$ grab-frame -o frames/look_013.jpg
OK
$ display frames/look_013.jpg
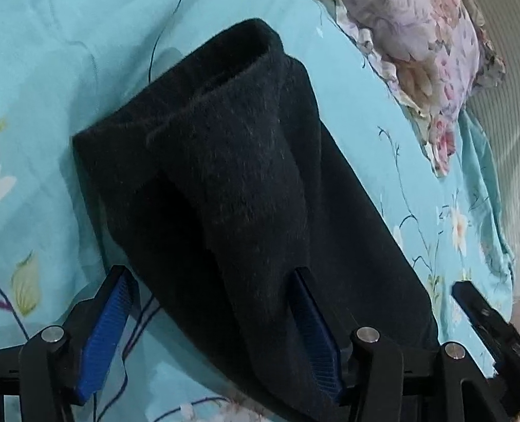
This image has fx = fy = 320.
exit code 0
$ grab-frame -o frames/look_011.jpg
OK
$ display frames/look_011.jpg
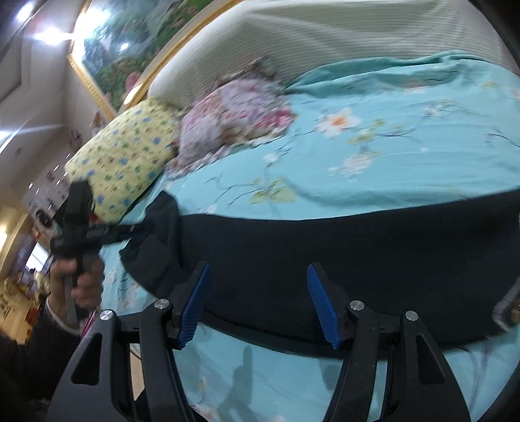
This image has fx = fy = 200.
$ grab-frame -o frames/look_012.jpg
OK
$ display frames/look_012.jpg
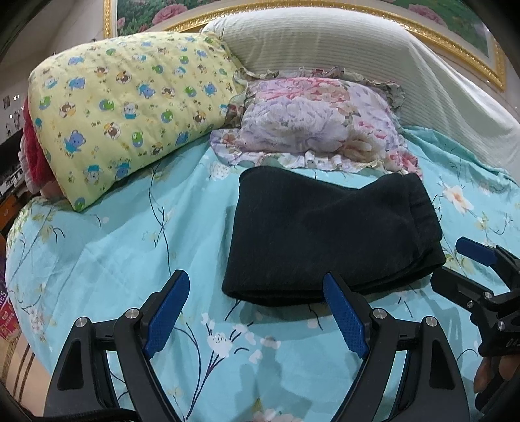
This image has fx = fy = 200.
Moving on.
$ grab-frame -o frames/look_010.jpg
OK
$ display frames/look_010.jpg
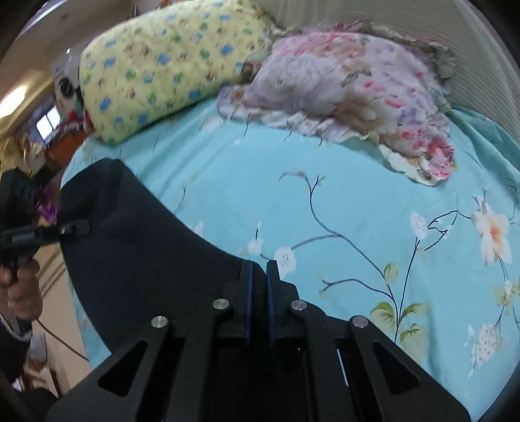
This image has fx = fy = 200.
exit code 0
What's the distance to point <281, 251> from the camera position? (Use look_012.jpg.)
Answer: 0.163 m.
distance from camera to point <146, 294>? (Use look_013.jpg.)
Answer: 0.117 m.
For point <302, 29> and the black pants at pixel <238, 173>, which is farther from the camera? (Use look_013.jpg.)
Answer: Point <302, 29>.
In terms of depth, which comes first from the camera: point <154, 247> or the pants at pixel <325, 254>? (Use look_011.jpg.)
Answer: The pants at pixel <325, 254>.
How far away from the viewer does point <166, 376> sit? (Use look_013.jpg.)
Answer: 0.114 m.
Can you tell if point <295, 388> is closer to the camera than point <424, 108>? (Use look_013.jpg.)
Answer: Yes.
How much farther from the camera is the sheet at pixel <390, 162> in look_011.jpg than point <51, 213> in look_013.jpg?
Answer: 0.134 m.
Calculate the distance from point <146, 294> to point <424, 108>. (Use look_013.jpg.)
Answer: 0.455 m.
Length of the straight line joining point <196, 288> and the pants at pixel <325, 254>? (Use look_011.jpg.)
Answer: 0.139 m.
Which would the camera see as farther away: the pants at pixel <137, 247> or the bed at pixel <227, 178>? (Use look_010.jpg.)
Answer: The bed.
